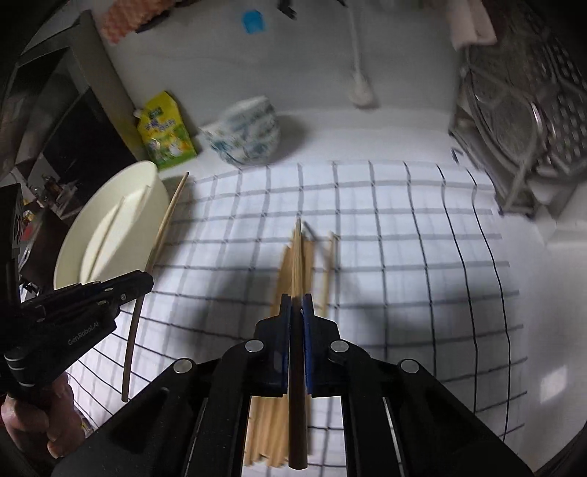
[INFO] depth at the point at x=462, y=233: 21.4 cm.
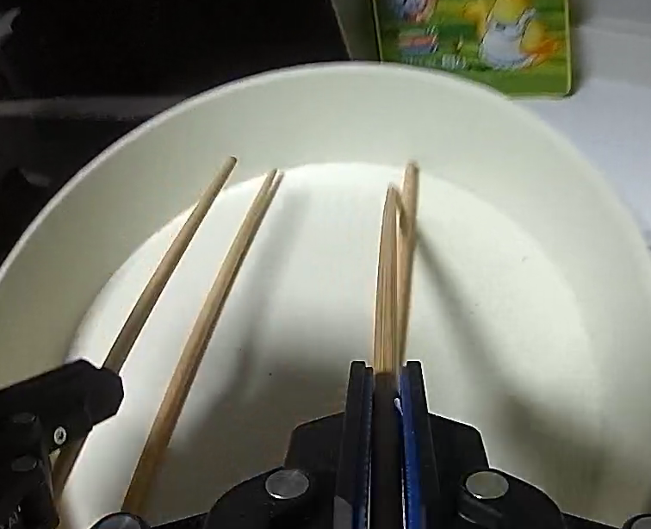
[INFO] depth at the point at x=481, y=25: 28.6 cm.
